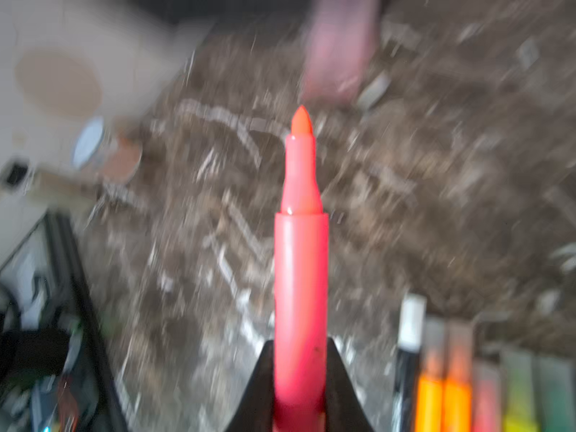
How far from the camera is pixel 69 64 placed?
16.83 inches

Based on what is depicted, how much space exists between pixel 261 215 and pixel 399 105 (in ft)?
0.592

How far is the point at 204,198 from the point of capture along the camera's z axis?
12.76 inches

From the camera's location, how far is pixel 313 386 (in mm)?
63

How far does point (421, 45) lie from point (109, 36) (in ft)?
1.673

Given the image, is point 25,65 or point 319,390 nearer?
point 319,390

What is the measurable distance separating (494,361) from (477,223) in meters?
0.090

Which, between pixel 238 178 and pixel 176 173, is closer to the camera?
pixel 238 178

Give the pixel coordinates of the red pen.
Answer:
(301, 269)

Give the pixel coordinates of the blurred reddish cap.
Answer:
[340,56]

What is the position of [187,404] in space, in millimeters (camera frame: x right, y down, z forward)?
(-98, 173, 242)

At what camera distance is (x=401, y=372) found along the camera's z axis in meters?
0.170

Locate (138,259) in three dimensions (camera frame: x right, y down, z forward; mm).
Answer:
(-205, 56, 343)

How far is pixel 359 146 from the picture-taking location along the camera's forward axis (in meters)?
0.248

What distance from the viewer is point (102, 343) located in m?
0.321

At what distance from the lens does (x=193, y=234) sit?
0.312 metres

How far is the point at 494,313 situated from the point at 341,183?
0.505 feet

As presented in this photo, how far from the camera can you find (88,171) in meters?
0.382
